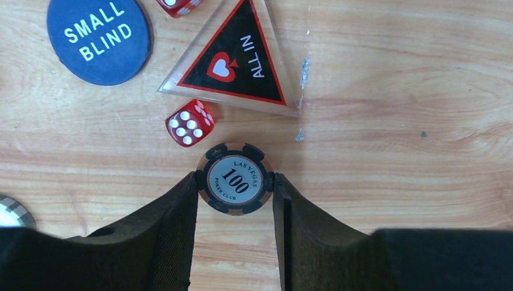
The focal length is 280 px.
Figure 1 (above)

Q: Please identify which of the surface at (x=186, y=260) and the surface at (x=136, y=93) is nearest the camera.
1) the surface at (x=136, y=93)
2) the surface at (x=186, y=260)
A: 2
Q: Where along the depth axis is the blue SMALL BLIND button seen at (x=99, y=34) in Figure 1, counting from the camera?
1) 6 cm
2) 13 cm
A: 2
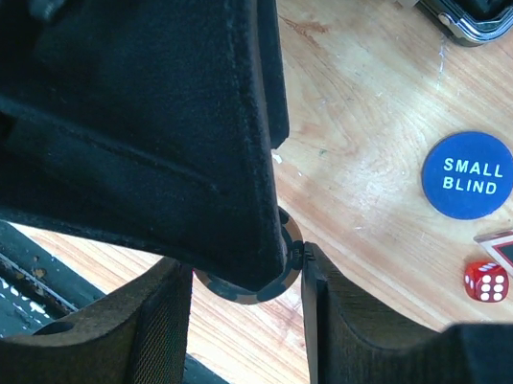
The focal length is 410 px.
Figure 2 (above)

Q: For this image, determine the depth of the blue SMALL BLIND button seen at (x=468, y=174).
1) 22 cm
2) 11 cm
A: 1
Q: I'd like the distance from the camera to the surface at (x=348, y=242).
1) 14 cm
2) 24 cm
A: 2
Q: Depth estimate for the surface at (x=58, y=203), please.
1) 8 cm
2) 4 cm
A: 1
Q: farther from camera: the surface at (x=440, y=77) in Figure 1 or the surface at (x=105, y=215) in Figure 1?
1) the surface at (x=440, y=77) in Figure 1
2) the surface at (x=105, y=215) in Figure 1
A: 2
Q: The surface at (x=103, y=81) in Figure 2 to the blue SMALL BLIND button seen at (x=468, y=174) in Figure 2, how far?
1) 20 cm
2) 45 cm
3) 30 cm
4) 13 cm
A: 1
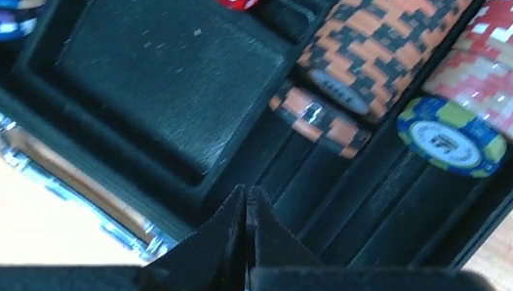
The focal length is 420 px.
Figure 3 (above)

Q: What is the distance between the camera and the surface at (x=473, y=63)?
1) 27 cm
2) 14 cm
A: 2
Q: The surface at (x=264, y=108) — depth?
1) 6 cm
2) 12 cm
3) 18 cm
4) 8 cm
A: 3
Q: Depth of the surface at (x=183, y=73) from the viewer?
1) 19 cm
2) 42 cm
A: 1
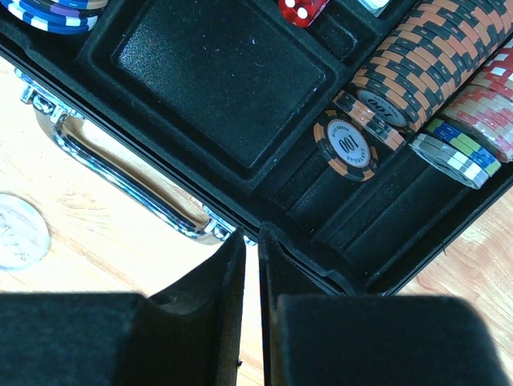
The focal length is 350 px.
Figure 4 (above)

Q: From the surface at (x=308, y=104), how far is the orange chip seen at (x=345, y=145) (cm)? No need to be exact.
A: 3 cm
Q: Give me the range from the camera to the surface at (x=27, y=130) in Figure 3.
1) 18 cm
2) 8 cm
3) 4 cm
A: 1
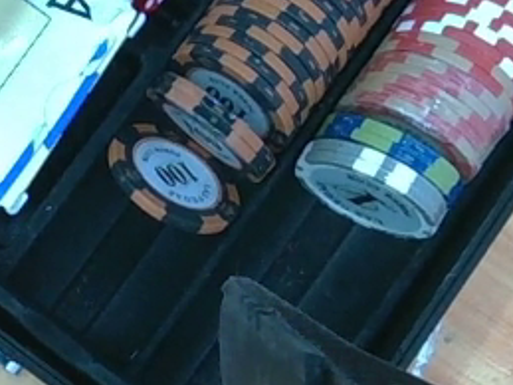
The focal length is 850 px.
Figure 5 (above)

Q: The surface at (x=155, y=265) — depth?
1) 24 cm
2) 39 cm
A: 1
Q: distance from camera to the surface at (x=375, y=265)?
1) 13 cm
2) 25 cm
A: 2
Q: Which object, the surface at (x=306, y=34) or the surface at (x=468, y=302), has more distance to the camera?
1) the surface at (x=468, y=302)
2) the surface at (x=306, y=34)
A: 1
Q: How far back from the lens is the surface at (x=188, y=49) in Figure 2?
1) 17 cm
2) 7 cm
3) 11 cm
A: 2
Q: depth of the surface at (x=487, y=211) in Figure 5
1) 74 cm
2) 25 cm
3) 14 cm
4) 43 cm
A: 2
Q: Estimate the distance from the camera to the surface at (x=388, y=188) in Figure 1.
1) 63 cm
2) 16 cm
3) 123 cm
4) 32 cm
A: 2
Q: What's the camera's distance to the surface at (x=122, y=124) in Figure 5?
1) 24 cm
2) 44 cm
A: 1
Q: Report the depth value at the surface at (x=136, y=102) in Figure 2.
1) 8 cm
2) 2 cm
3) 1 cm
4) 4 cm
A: 1
